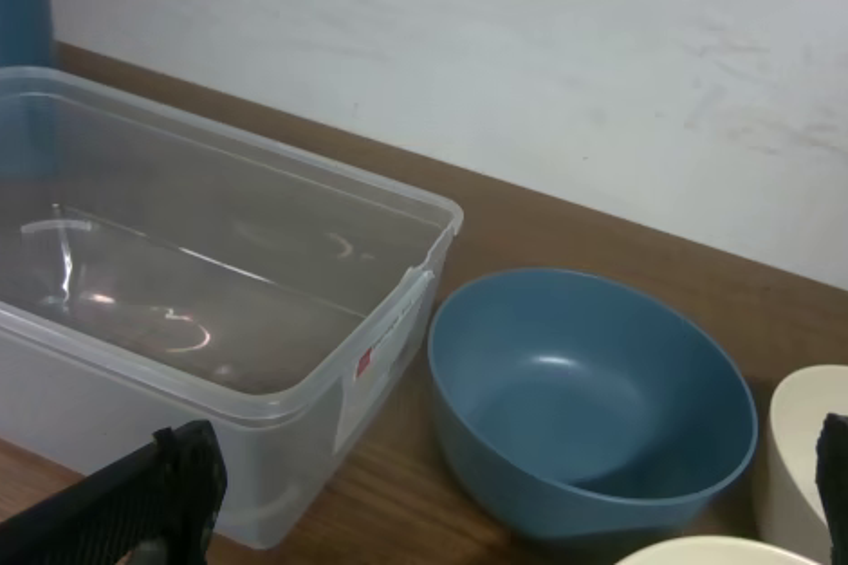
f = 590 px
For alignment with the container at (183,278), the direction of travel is left.
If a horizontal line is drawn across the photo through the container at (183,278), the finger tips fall below it.
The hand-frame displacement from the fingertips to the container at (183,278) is 21.5 centimeters left, 11.3 centimeters down and 26.6 centimeters forward.
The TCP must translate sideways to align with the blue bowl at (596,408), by 5.4 centimeters right.
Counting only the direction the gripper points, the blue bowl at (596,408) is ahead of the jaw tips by 21.1 centimeters.
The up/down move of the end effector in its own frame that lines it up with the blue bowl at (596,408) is 17.3 centimeters down.
